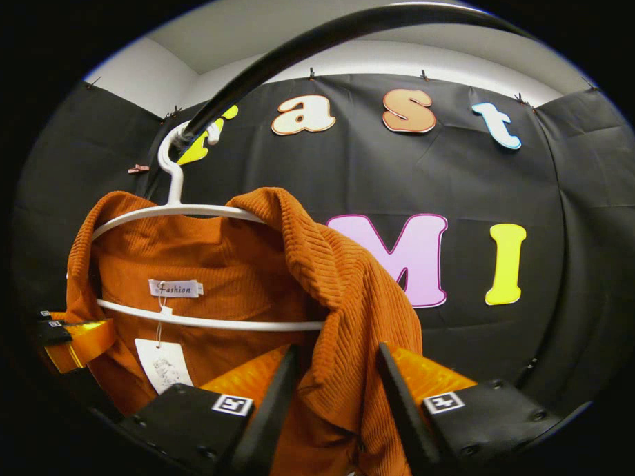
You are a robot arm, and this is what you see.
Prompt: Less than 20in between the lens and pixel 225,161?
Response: No

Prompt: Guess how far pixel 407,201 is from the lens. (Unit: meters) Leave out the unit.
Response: 0.597

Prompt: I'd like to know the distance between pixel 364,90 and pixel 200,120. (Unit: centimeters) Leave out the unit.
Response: 83.8

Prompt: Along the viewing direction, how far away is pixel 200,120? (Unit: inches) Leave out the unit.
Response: 5.1

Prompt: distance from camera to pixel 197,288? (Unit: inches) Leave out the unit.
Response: 5.9

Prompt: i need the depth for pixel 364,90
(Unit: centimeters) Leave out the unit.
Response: 68.1

